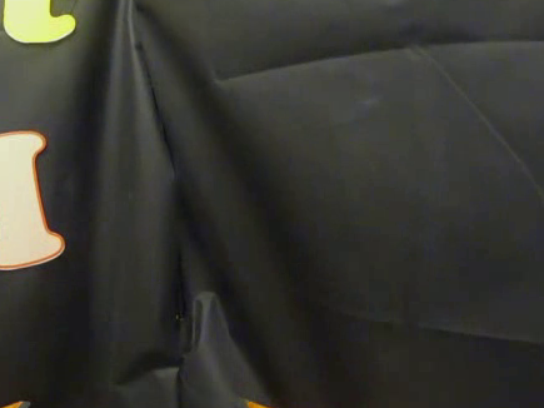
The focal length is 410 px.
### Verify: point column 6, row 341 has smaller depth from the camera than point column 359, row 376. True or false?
false

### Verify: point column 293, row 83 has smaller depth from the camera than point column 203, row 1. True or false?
true

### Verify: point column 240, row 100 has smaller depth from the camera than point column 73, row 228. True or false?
true

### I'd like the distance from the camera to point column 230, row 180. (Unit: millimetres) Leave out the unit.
666

